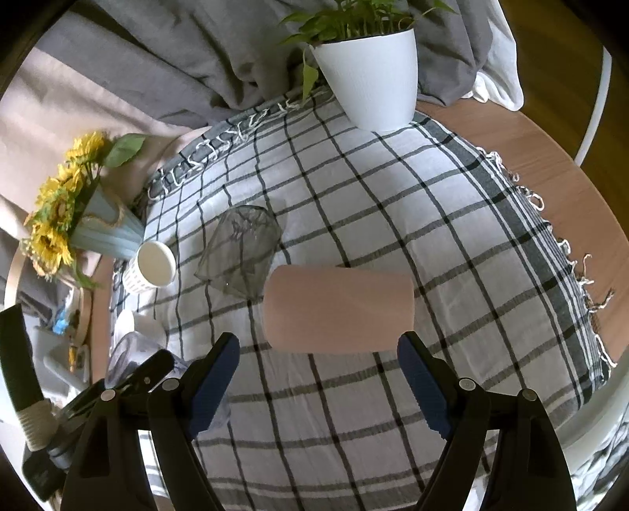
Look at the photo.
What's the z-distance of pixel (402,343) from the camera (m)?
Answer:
0.103
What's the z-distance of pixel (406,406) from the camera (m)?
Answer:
0.172
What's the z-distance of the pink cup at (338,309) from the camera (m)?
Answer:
0.163
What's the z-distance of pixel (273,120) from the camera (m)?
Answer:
0.395
